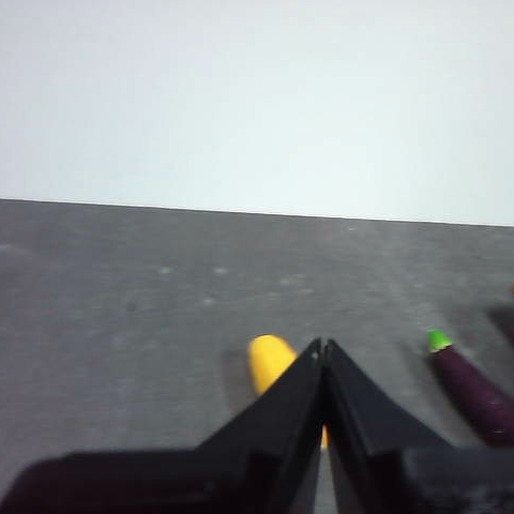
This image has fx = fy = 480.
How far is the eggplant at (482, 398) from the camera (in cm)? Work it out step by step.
Real span ≈ 4.2 cm
Endpoints: (465, 419), (496, 384)
Span in pixels = √((496 − 465)² + (419 − 384)²) = 47 px
Depth = focal length × real span / span in pixels = 480 × 4.2 / 47 = 42.9 cm
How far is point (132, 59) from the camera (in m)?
0.62
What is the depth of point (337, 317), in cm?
54.1
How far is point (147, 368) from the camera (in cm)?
41.9
